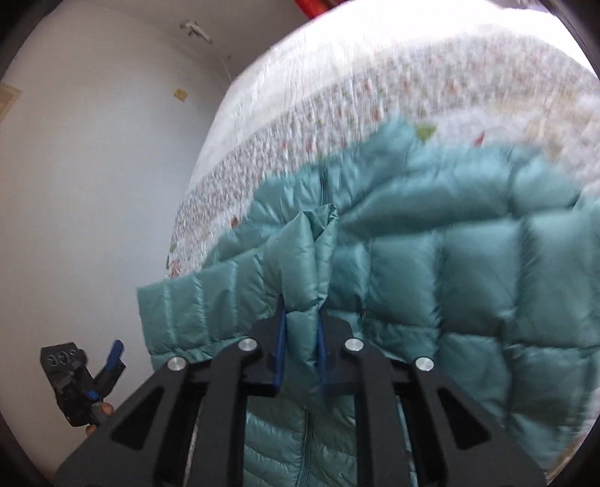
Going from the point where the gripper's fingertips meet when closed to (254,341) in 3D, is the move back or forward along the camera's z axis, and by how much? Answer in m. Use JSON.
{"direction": "back", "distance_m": 0.051}

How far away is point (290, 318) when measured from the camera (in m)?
0.107

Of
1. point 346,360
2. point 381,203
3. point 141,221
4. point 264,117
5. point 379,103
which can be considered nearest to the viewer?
point 346,360

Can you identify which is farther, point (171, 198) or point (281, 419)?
point (171, 198)

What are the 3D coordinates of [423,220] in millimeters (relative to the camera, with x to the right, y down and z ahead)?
(92, -20, 156)

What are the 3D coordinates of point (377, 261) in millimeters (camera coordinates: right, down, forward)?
(57, 11, 170)

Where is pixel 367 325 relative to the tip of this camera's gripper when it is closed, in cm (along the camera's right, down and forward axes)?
(4.9, 2.4, 3.5)

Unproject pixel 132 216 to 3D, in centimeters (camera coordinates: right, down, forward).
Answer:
(-86.7, -15.5, 92.7)

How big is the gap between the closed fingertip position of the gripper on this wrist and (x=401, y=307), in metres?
0.068

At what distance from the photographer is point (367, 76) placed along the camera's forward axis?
30.7cm

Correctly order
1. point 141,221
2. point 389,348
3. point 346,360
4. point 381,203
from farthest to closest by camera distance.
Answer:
point 141,221, point 381,203, point 389,348, point 346,360

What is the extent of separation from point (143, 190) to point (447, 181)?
4.269ft

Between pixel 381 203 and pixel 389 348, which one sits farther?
pixel 381 203

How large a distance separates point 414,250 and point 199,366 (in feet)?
0.482

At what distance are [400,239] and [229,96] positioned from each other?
3.564ft

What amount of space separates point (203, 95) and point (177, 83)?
0.241 meters

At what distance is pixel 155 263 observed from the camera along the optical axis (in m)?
1.009

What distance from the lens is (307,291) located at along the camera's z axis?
10.9cm

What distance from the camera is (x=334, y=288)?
18.8 centimetres

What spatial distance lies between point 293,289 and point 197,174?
74.0cm

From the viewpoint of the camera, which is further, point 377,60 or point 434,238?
point 377,60

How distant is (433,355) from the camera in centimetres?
11.7

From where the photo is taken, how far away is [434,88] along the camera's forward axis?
0.214 meters

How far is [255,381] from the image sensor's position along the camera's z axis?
0.210 ft

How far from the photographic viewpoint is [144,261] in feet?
3.149

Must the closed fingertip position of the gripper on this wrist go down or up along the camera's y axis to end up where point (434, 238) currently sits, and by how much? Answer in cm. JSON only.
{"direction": "up", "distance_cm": 4.3}

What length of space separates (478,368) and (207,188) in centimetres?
65.6
